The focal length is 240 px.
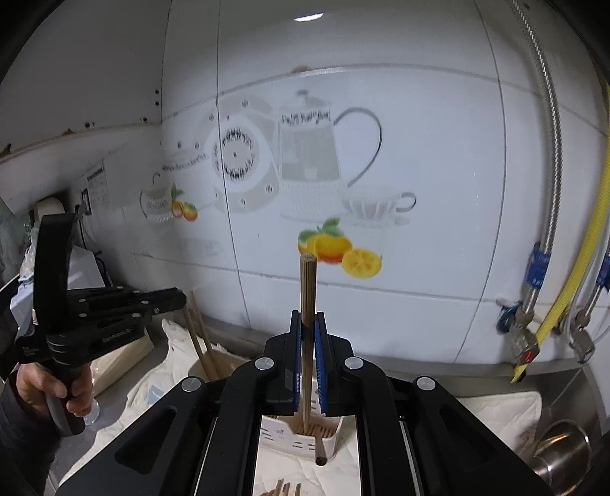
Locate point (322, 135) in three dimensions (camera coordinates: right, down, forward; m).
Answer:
(0.018, -0.127, 0.217)

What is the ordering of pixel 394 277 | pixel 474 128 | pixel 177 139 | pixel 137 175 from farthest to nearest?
pixel 137 175, pixel 177 139, pixel 394 277, pixel 474 128

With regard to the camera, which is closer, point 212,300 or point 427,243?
point 427,243

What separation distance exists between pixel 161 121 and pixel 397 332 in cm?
46.9

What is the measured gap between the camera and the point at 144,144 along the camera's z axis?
1.003 ft

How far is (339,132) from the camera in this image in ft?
0.687

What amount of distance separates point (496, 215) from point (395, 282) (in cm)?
14.0

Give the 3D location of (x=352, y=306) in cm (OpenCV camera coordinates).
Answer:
(6.0, 6.0, 29.0)

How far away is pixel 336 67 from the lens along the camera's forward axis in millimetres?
179

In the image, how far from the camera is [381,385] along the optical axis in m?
0.065

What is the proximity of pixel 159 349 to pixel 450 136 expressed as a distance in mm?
675

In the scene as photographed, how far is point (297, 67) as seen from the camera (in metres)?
0.190

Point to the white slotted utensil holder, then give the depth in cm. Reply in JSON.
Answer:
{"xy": [301, 437], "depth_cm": 20.8}

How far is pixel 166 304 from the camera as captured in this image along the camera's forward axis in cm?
19.3

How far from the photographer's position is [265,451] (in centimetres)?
26.3

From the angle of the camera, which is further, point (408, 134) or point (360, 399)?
point (408, 134)

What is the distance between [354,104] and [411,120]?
2.30 inches

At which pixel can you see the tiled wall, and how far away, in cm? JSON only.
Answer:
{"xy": [419, 115], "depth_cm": 17.3}

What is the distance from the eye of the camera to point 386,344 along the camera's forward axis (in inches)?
11.60

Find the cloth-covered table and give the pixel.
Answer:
(496,412)
